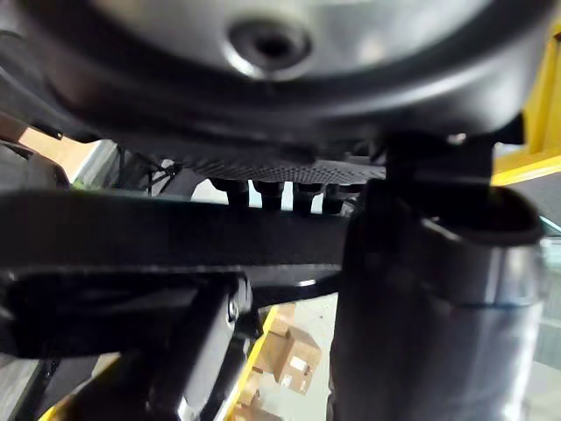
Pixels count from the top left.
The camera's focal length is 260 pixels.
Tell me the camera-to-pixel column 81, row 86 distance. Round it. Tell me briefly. It's 0.05 meters away.
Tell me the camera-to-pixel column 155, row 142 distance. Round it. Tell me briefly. It's 0.06 meters away.
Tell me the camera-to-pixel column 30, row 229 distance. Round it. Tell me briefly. It's 0.09 meters away.
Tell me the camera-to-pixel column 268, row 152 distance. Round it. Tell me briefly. It's 0.06 meters away.
